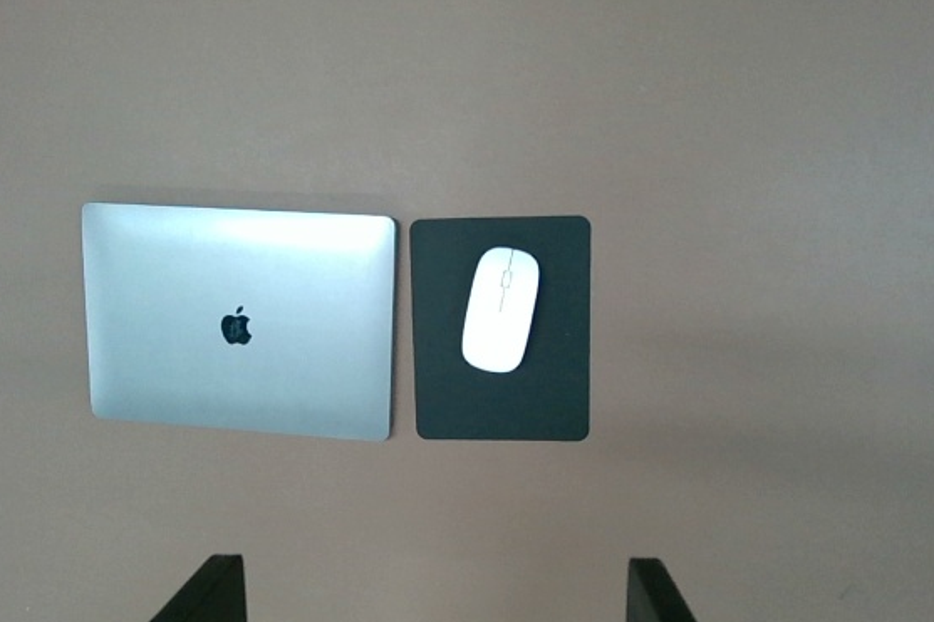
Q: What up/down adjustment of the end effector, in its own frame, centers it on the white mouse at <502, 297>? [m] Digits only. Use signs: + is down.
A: -0.068
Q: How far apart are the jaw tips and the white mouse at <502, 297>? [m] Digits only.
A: 0.429
